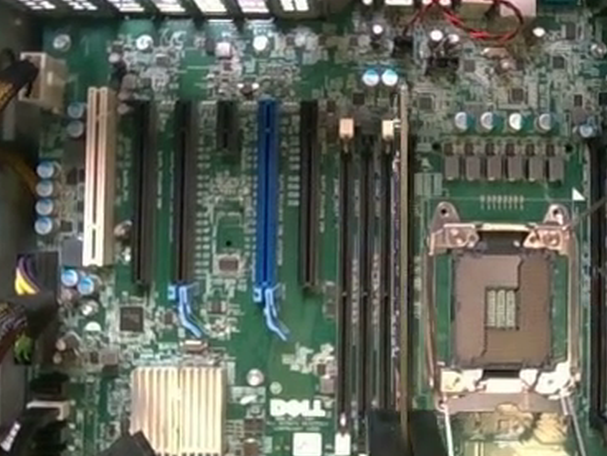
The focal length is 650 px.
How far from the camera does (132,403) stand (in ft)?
1.063

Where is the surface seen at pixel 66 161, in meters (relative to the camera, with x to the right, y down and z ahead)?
(-0.118, -0.034, 0.332)

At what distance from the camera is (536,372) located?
31.7cm

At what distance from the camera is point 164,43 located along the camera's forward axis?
1.078 feet

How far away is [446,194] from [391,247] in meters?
0.038

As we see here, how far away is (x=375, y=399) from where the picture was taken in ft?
1.056

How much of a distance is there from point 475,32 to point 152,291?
0.207m

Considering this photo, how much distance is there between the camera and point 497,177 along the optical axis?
1.028 ft

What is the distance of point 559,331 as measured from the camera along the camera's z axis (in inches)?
12.49

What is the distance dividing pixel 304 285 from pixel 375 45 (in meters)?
0.124

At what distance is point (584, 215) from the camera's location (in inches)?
11.68

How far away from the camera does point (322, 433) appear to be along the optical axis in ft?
1.076

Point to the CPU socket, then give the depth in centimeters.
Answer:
[500,306], 31.8 centimeters

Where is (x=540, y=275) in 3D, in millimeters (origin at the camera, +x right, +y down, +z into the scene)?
(117, 23, 316)

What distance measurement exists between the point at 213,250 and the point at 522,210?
155 millimetres
